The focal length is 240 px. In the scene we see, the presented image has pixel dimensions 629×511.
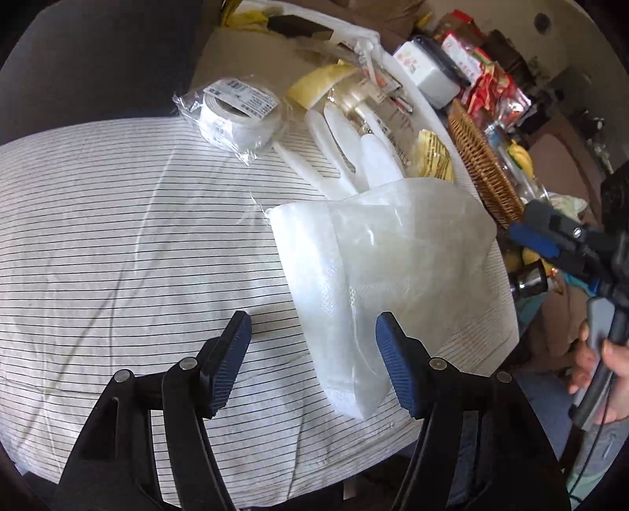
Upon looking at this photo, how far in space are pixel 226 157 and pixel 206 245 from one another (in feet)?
0.217

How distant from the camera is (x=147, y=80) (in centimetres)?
10.3

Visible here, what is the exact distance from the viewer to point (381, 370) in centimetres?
11.8

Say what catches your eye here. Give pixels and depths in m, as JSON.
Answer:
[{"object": "translucent white plastic glove", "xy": [377, 275], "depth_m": 0.124}]

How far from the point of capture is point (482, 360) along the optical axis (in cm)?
19.5

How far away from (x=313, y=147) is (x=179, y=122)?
11.1 cm

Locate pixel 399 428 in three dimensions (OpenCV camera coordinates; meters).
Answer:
(0.061, 0.121, 0.129)

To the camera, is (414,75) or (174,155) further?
(414,75)

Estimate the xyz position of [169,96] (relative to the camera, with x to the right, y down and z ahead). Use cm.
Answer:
(-10.2, -11.2, 12.4)

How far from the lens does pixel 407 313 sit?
130mm

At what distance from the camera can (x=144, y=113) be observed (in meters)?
0.128

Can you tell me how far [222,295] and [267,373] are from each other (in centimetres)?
4.7

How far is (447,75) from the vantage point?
33.9 cm

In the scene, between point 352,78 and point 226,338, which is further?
point 352,78

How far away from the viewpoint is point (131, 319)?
0.306 feet

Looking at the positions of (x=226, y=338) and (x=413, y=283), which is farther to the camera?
(x=413, y=283)

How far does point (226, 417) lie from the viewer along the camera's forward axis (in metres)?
0.095

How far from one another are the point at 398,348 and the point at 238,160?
14.8 cm
